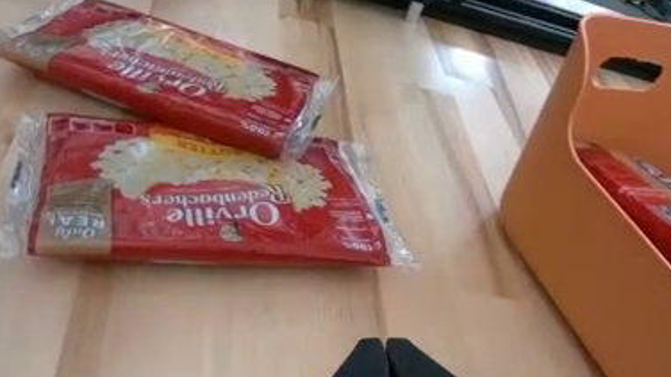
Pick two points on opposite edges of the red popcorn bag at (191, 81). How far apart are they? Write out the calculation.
Actual span ≈ 17.1 cm
Edge pixels: (23, 23), (315, 125)
Span in the image = √((315 - 23)² + (125 - 23)²) = 309 px
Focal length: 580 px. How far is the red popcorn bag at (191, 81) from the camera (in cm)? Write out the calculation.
Distance = focal length · actual span / span in the image = 580 · 17.1 / 309 = 32.1 cm
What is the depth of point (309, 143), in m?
0.33
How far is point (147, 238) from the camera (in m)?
0.24
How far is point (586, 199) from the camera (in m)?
0.28
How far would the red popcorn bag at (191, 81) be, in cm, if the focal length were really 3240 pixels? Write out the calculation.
Distance = focal length · actual span / span in the image = 3240 · 17.1 / 309 = 179.3 cm
